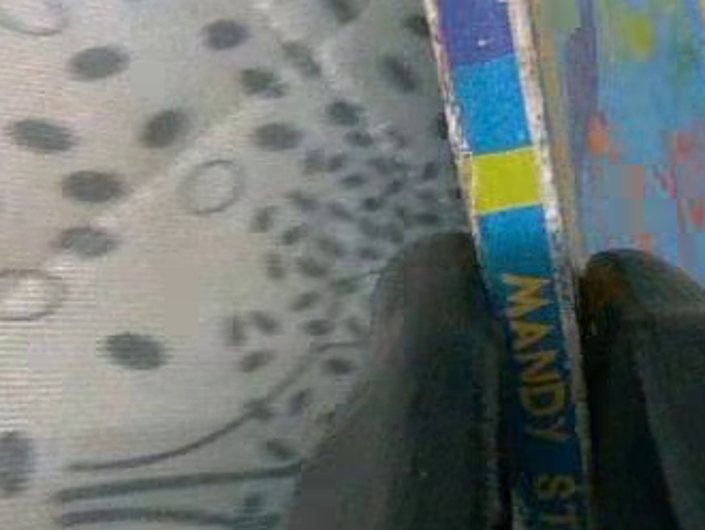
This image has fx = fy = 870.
Query: From the camera's point of view, which is nearer: the spot at pixel <218, 234> or the spot at pixel <669, 345>?
Options: the spot at pixel <669, 345> | the spot at pixel <218, 234>
Result: the spot at pixel <669, 345>
Query: From the camera's point of view, which is nearer: the spot at pixel <122, 415> or the spot at pixel <535, 223>?
Options: the spot at pixel <122, 415> | the spot at pixel <535, 223>
Result: the spot at pixel <535, 223>
Query: camera to the spot at pixel <304, 511> distance pls
Options: 2.6 inches | 1.2 inches | 1.8 inches | 0.8 inches
Result: 2.6 inches
Query: Let me check the distance from the spot at pixel <464, 285> to the spot at pixel <122, 415>.
Options: 2.6 inches | 5.0 inches | 1.4 inches
Result: 2.6 inches
Query: Estimate how far from the lens the spot at pixel <612, 381> is.
Options: 2.9 inches | 0.8 inches | 1.5 inches
Result: 2.9 inches
Query: Estimate how far from the lens the spot at pixel <464, 285> is.
Options: 6.6 inches | 3.2 inches | 13.4 inches | 1.6 inches
Result: 3.2 inches
